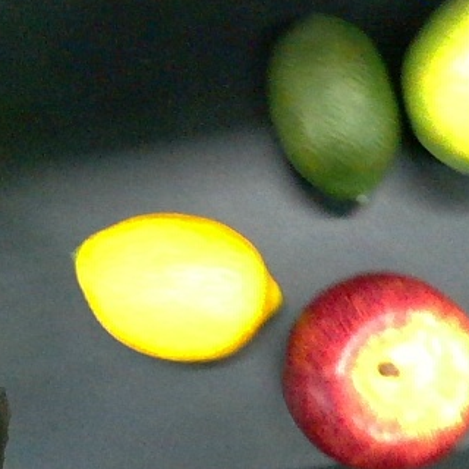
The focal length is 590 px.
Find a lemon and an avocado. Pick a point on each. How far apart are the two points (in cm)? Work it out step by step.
Lemon: pixel (175, 287), depth ≈ 24.9 cm
Avocado: pixel (331, 104), depth ≈ 24.4 cm
Difference in the image plane ≈ 10.1 cm
Depth difference = 24.9 - 24.4 = 0.5 cm
Distance = sqrt(difference in the image plane^2 + depth difference^2) = sqrt(10.1^2 + 0.5^2) = 10.1 cm
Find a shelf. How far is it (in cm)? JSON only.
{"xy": [3, 264], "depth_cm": 30.9}
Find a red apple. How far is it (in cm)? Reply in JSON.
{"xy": [386, 370], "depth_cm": 21.8}
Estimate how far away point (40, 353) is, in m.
0.305
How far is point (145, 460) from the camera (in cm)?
29.7
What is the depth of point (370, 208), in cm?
28.6
